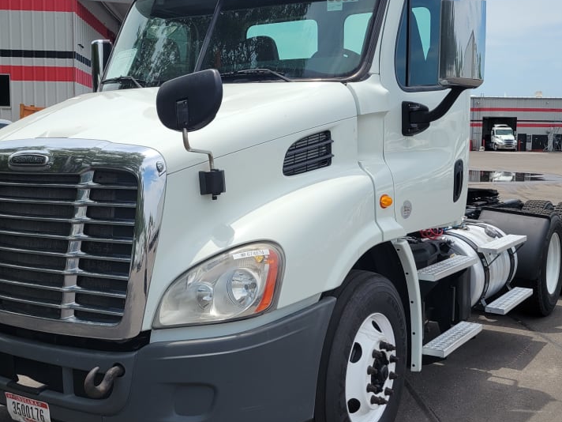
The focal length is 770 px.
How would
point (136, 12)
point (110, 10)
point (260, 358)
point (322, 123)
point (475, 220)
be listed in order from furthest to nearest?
point (110, 10), point (475, 220), point (136, 12), point (322, 123), point (260, 358)

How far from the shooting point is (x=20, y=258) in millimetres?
3560

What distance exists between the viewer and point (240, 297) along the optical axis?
3.23m

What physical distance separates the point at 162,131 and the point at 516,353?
12.9 feet

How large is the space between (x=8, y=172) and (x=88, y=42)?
1910cm

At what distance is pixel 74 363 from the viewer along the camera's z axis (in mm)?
3306

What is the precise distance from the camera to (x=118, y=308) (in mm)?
3255

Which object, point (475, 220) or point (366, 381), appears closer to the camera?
point (366, 381)

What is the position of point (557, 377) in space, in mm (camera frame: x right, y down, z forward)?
(2019, 1212, 5545)

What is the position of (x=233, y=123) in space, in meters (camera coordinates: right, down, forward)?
(-0.22, -0.41, 3.59)

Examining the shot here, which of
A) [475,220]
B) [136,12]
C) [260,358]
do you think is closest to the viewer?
[260,358]

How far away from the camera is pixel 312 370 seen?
3465 mm

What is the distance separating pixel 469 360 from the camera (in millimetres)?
5955

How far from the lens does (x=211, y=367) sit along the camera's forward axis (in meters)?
3.15

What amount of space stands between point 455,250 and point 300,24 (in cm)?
222

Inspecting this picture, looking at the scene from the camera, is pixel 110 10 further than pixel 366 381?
Yes

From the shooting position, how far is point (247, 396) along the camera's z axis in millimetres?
3226

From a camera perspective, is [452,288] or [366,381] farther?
[452,288]

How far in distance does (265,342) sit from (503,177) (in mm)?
25504

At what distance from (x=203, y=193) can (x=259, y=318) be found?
60 centimetres

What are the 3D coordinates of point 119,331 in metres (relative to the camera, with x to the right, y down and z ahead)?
(-0.68, 0.51, 3.23)

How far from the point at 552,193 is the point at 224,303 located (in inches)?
781

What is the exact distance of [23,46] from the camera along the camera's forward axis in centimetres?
2031
